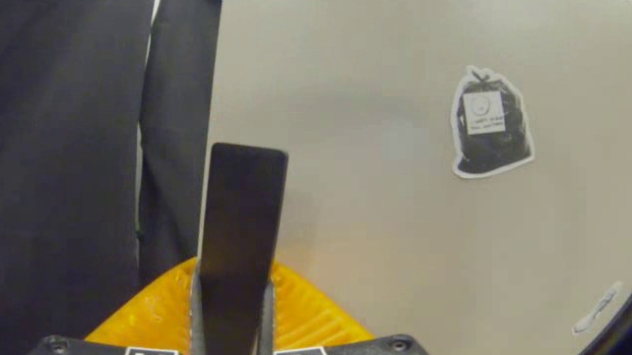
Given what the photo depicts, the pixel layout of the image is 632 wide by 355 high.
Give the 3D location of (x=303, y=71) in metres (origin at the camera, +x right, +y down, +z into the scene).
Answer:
(-0.004, -0.056, 0.140)

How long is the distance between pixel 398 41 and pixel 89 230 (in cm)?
74.9

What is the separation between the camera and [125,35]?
56.4 cm

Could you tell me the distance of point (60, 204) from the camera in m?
0.545

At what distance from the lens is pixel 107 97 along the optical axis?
0.564 meters

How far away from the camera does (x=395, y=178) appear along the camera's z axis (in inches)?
5.05

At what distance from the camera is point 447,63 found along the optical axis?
117 mm

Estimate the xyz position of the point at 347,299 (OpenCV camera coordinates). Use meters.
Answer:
(0.019, 0.065, 0.140)

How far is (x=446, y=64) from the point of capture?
11.7 centimetres

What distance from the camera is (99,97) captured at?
55.3 cm

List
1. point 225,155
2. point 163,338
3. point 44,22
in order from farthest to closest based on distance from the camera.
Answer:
1. point 44,22
2. point 225,155
3. point 163,338

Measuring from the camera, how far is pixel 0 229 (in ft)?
1.607

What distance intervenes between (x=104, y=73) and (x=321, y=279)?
0.695 metres

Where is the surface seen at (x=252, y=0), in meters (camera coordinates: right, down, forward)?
(-0.029, -0.112, 0.147)

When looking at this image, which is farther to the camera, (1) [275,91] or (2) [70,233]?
(2) [70,233]

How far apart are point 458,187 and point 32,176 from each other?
2.628 ft

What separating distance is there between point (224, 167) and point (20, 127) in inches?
29.16

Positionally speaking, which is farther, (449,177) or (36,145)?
(36,145)

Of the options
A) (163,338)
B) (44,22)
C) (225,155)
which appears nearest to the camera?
(163,338)

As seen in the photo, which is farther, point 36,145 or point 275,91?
point 36,145

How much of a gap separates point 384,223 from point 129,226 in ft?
2.253

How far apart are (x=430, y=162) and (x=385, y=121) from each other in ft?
0.089

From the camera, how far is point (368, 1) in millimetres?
124
